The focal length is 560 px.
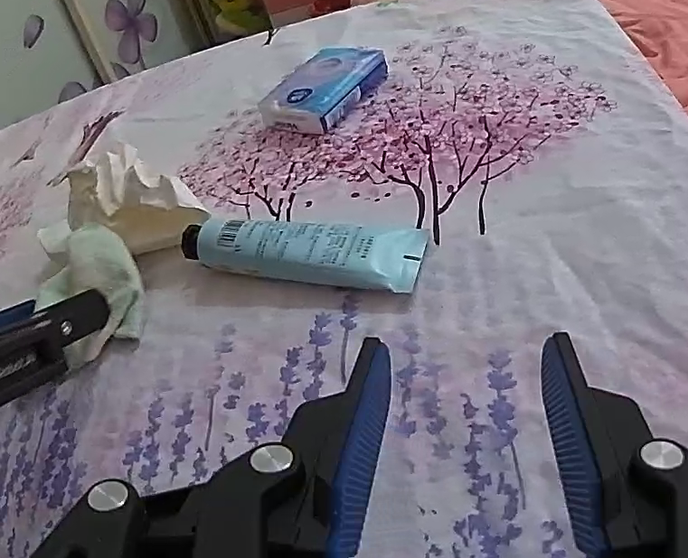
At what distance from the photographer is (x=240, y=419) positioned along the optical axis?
0.20 meters

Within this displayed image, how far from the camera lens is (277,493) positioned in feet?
0.26

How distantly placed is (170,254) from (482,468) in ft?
0.64

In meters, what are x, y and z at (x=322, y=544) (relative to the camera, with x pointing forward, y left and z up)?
(0.072, 0.005, -0.037)

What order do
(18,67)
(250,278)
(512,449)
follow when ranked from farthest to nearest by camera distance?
1. (18,67)
2. (250,278)
3. (512,449)

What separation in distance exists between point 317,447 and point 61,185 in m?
0.39

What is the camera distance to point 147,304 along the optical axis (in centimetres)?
26.6

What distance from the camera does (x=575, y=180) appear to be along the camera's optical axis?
0.23 meters

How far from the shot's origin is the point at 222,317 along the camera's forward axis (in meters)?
0.24

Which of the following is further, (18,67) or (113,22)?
(113,22)

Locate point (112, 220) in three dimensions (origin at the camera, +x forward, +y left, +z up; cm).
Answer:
(27.2, 12.2, 2.7)

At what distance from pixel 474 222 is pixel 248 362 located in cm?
11.1

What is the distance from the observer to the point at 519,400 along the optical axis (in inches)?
6.79

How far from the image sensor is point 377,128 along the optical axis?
1.001 feet

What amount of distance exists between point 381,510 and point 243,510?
10.3 cm

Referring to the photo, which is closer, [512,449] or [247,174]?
[512,449]

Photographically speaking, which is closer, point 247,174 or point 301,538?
point 301,538

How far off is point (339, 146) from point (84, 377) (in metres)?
0.18

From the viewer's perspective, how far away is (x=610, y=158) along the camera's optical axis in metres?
0.23

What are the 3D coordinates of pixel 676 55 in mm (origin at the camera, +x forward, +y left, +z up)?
(679, -490, 334)

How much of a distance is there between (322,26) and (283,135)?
0.17m

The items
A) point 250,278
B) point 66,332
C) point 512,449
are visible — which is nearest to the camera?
point 512,449

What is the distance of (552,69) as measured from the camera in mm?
296
